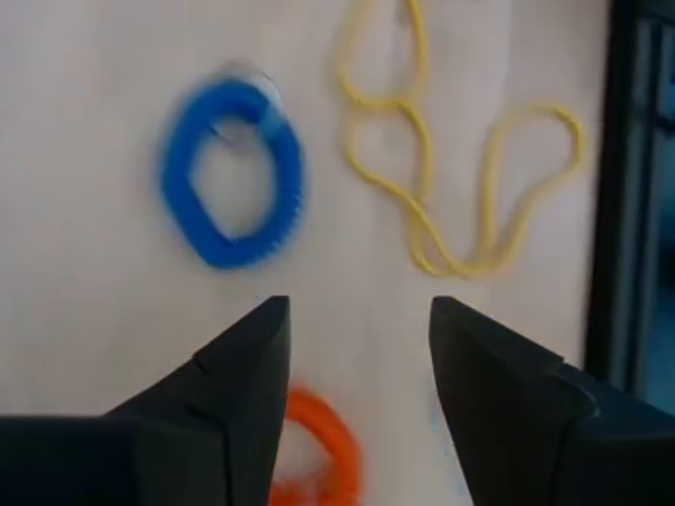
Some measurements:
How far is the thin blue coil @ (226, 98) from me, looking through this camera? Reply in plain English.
Looks like 6.2 in.
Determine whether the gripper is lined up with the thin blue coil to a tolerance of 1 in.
no
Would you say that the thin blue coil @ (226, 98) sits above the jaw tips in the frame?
Yes.
